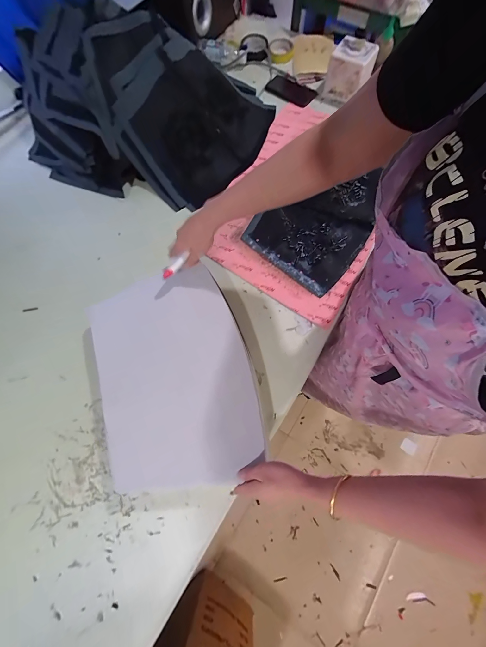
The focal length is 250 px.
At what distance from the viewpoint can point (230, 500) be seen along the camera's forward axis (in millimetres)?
506

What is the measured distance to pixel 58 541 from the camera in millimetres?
495

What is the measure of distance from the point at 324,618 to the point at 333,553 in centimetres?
20.9

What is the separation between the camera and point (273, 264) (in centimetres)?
66.2

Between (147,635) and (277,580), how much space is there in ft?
2.725

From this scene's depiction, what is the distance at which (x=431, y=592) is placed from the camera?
1.011m

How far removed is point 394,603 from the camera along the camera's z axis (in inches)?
39.14

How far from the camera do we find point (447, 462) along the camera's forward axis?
110.9 centimetres

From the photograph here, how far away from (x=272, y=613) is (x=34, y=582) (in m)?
0.968

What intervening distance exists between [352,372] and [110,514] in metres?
0.556

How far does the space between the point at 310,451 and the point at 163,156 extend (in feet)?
4.210

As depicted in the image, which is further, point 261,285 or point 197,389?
point 261,285

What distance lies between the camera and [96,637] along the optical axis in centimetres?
44.4

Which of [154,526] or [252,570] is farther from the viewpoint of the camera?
[252,570]

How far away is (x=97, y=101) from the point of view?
633mm

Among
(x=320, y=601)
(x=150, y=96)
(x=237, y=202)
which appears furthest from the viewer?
(x=320, y=601)

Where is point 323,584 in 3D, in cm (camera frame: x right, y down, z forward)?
(32.7, 105.9, 102.6)

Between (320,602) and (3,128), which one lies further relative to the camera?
(320,602)

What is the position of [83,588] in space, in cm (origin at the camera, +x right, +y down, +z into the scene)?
(-29.5, 49.0, 46.9)

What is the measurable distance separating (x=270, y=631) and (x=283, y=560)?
0.699 ft

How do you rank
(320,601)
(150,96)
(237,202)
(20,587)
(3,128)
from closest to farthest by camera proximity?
(237,202)
(20,587)
(150,96)
(3,128)
(320,601)

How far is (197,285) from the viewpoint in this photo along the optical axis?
0.579m

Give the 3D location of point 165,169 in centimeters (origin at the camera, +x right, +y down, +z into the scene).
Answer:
(-22.1, -43.8, 72.1)
